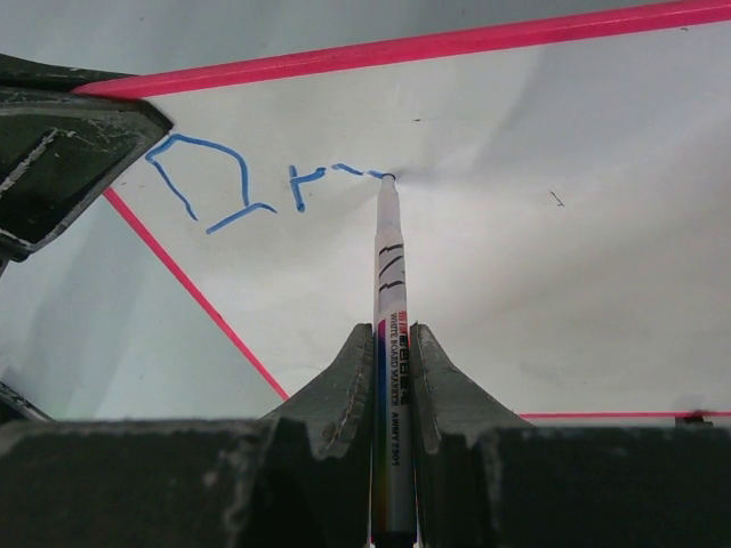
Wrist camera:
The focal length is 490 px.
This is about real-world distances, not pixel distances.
- distance the spot at (671, 215) to the spot at (648, 273): 40 millimeters.
- more distant: the spot at (70, 273) or the spot at (648, 273): The spot at (70, 273).
- the spot at (671, 215) range from camera: 194 millimeters.
- the spot at (695, 337) range from camera: 265 millimeters.
- straight-line distance the spot at (448, 63) to the spot at (695, 337): 221 millimeters.
- the spot at (458, 164) depth: 185 millimeters.
